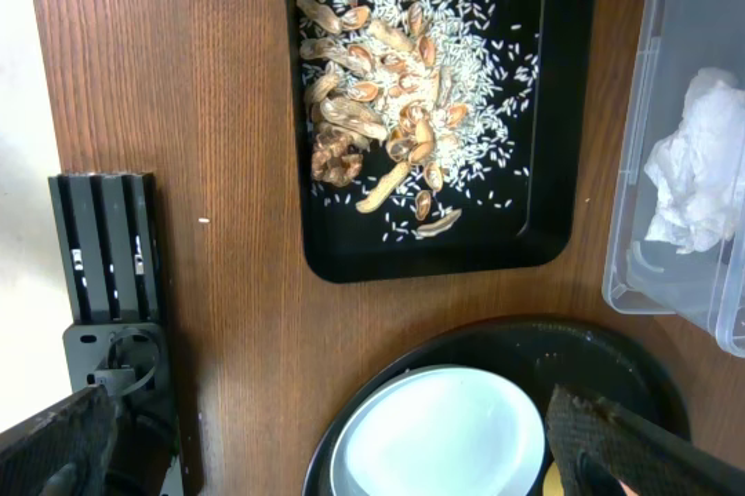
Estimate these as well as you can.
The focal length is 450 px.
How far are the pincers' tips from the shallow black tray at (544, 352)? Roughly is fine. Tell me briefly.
About 34 centimeters from the shallow black tray at (544, 352).
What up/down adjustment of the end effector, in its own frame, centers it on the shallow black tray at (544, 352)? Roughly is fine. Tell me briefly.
You'd move 17 centimeters down.
